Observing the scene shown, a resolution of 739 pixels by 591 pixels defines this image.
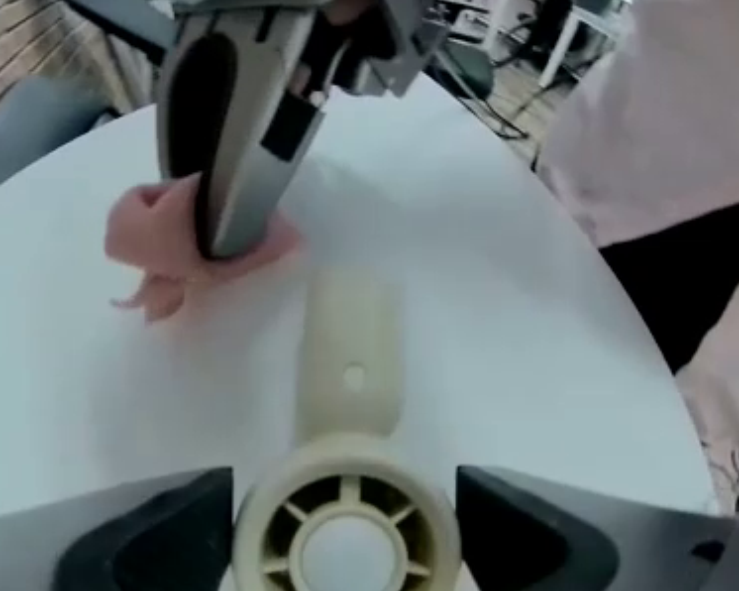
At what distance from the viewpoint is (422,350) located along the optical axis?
14.8cm

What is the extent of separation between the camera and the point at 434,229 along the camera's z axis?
189 mm

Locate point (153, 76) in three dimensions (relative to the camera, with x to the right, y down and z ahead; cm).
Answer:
(-118.4, -129.0, 126.5)

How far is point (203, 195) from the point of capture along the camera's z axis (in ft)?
0.363

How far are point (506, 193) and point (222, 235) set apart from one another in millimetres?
202

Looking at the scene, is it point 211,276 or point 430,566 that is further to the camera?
point 211,276

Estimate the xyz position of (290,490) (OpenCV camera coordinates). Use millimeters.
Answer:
(-23, 58, 75)

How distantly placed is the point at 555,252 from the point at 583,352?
0.238 feet

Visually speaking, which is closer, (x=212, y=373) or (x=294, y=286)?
(x=212, y=373)

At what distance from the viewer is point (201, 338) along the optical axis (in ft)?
0.443

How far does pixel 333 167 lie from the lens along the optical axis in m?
0.206

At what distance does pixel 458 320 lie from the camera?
0.521 ft

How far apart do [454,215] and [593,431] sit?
0.156 m

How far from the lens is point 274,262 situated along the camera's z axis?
0.531ft

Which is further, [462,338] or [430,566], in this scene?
[462,338]

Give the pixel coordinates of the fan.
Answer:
(349, 560)

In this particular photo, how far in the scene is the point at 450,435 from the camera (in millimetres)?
128

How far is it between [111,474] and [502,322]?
0.712 feet
